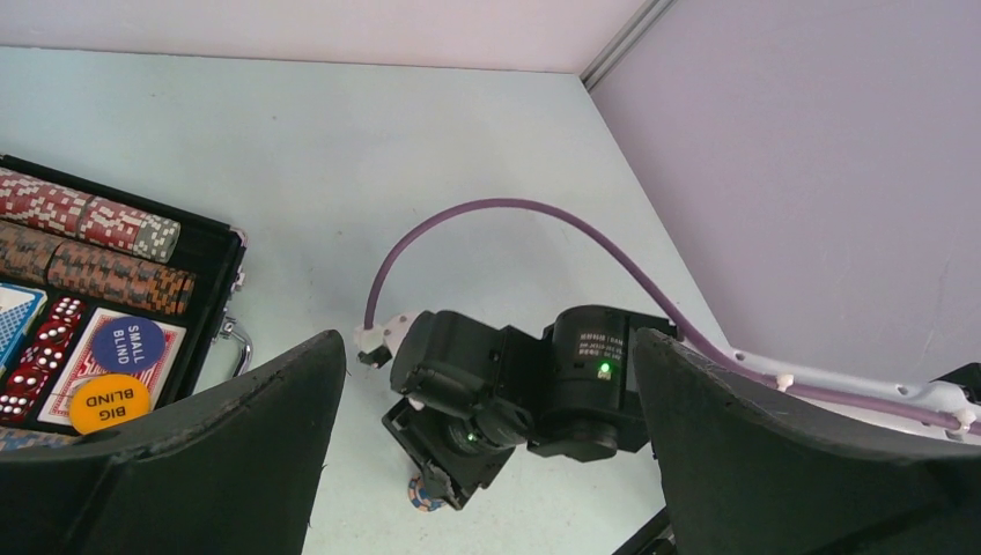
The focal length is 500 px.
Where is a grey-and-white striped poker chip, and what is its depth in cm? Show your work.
Pixel: (157, 234)
Endpoints: (151, 259), (163, 217)
Size in pixels = sqrt((163 - 151)**2 + (259 - 217)**2) = 44 px
Physical size ~ 3.8 cm
Depth = focal length * physical size / size in pixels = 500 * 3.8 / 44 = 43.2 cm
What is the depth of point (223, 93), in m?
0.560
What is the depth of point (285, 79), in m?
0.612
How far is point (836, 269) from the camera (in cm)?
73.7
